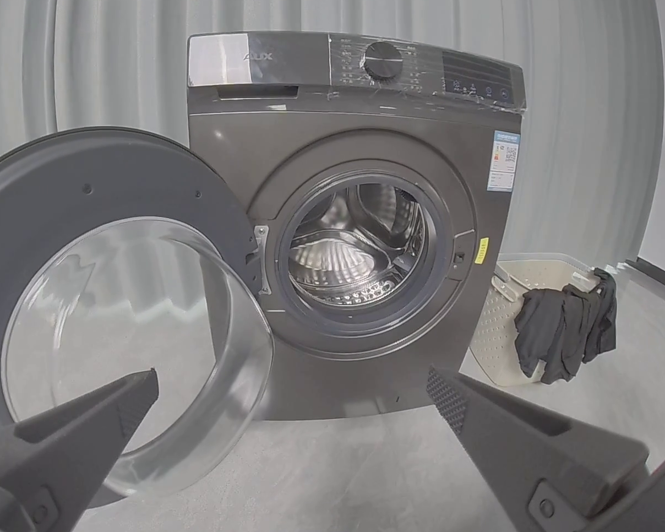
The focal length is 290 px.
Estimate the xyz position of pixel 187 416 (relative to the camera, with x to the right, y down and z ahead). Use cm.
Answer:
(-19.9, 22.5, 36.0)

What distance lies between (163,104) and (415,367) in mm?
1068

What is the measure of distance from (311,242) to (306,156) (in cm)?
38.8

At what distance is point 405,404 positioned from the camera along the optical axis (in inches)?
29.28

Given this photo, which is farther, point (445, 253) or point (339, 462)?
point (339, 462)

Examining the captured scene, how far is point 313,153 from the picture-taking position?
42.8 cm

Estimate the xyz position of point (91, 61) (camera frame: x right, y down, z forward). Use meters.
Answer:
(-0.791, -0.675, 0.594)

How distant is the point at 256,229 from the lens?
0.468m

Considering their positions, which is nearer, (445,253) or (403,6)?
(445,253)

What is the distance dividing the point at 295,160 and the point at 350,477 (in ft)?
2.241

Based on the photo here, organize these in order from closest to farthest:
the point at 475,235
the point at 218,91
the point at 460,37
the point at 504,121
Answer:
1. the point at 218,91
2. the point at 504,121
3. the point at 475,235
4. the point at 460,37

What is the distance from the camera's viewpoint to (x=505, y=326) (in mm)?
798

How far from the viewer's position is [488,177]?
494 millimetres

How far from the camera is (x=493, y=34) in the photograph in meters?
0.839

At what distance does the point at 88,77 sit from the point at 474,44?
1453 mm

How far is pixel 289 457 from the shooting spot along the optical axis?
2.050 ft

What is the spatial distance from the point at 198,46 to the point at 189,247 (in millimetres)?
306

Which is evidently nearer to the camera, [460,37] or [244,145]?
[244,145]

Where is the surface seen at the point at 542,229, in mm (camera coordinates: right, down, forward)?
(1109, -157, 1347)

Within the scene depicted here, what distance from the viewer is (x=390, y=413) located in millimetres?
761

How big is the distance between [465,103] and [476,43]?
0.827m

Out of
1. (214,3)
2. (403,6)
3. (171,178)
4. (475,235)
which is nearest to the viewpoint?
(171,178)

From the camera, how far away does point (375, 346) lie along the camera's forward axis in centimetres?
62.6
